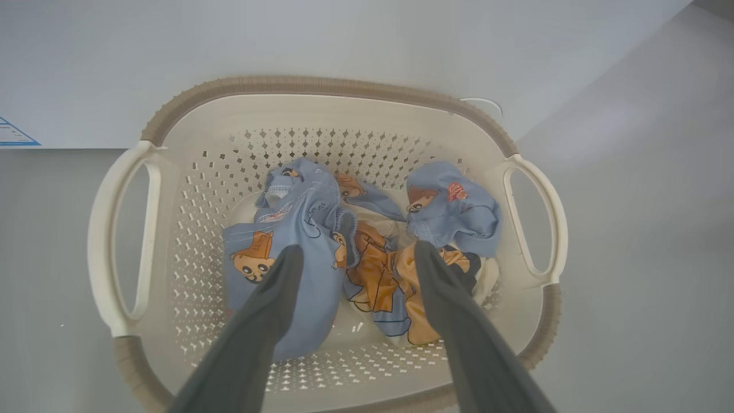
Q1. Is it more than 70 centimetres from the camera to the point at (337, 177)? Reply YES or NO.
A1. NO.

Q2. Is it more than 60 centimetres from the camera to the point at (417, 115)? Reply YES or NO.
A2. NO.

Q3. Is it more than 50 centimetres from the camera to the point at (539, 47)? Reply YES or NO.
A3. NO.

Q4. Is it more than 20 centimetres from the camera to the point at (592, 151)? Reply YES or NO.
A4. YES.

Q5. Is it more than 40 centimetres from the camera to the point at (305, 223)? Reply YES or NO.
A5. NO.

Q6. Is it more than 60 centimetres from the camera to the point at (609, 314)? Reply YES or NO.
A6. NO.

